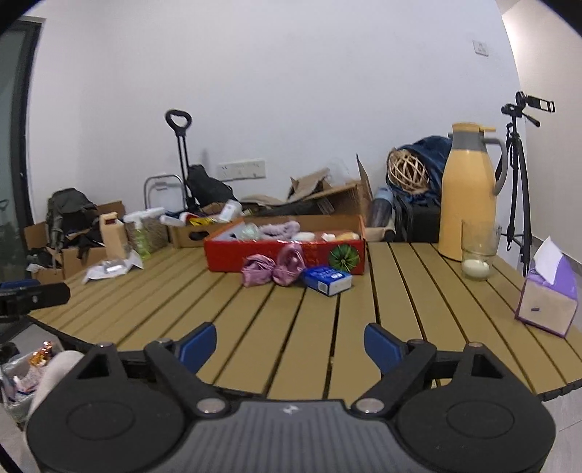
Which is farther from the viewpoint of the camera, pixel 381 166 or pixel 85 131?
pixel 85 131

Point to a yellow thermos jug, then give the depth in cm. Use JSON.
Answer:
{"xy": [469, 196], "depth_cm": 45.9}

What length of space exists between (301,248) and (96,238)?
38.37 inches

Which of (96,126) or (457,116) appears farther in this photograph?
(96,126)

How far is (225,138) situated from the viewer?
47.76 inches

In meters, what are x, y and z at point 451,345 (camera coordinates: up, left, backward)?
(-0.101, -0.195, -0.279)

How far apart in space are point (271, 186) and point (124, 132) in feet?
3.35

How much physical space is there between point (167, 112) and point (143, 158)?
0.54 m

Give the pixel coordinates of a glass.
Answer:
(478, 250)

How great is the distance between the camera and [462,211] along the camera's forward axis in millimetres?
479

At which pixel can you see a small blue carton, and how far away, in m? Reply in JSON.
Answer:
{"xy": [327, 279], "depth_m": 0.429}

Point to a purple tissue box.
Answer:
(549, 300)

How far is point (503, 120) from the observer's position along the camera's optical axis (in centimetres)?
88.0

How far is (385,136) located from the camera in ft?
3.49

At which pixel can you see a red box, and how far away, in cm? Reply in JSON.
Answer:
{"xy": [269, 254], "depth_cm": 50.9}

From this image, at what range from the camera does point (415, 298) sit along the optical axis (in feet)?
1.30

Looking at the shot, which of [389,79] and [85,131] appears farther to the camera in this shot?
[85,131]

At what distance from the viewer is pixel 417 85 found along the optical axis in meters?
0.94

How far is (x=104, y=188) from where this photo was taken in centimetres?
143.4

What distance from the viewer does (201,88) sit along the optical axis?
3.717 feet

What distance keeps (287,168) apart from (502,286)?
3.402ft

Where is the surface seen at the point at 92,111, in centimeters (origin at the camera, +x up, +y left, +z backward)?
(103.7, 136.7, -125.4)
